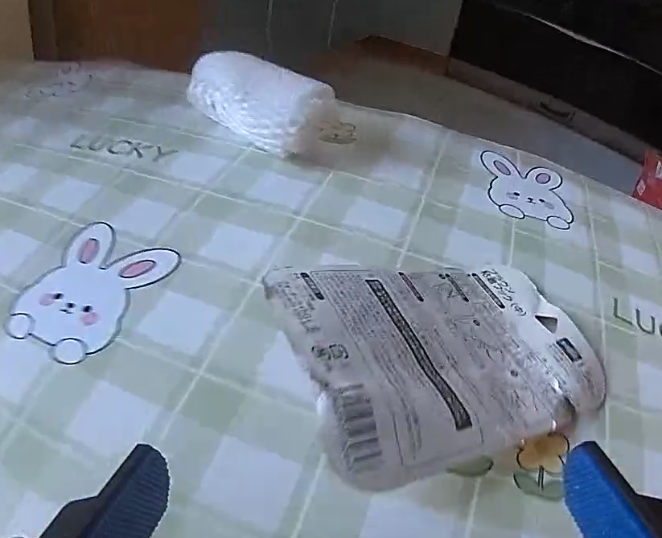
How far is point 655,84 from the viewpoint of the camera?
1.43 meters

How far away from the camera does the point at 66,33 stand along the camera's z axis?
2.208ft

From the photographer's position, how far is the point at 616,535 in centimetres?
7.4

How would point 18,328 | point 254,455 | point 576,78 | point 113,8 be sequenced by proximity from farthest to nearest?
point 576,78
point 113,8
point 18,328
point 254,455

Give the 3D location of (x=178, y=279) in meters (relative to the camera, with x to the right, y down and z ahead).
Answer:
(-0.079, 0.004, 0.250)

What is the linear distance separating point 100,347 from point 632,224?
0.39 meters

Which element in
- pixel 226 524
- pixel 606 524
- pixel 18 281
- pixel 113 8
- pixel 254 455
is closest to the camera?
pixel 606 524

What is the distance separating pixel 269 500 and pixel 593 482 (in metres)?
0.12

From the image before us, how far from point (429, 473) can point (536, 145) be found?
160.3 cm

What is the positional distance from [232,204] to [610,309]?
24.4 centimetres

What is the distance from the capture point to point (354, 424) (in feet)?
0.53

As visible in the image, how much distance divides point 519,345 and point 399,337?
78 millimetres

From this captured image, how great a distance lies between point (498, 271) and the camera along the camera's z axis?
282 mm

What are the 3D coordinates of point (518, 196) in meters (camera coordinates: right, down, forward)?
(0.139, -0.056, 0.349)

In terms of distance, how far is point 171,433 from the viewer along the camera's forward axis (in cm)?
18.7

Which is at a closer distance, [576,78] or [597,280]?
[597,280]

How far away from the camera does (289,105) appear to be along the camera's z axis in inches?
12.53

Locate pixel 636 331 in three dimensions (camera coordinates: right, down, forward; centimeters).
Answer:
(18.7, 3.6, 26.1)

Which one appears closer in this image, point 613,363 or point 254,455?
point 254,455

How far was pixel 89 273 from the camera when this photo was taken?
24.5 cm

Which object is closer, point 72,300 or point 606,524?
point 606,524

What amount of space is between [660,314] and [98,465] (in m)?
0.33

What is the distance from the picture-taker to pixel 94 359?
207 millimetres
